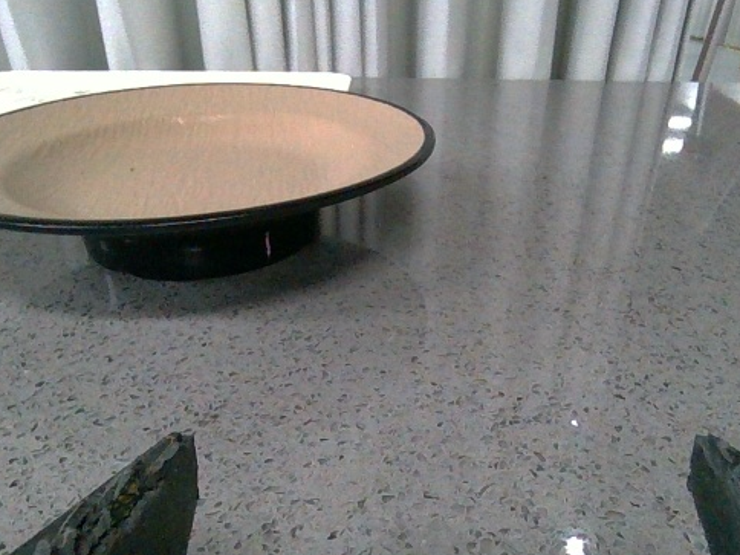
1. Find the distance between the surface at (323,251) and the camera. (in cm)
In camera coordinates, the surface at (323,251) has a depth of 28.3 centimetres.
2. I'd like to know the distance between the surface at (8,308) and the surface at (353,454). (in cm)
The surface at (8,308) and the surface at (353,454) sit about 15.8 centimetres from each other.
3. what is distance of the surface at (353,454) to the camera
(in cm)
The surface at (353,454) lies at roughly 16.2 centimetres from the camera.
